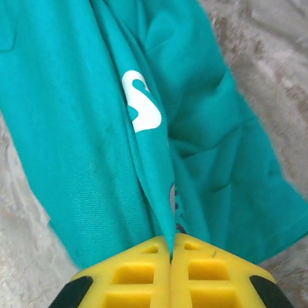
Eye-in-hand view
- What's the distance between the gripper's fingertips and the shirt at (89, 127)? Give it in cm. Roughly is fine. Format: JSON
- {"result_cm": 6}
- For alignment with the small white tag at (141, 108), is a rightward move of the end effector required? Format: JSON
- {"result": false}
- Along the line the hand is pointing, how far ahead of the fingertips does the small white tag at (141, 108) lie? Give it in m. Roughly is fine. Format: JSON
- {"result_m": 0.04}
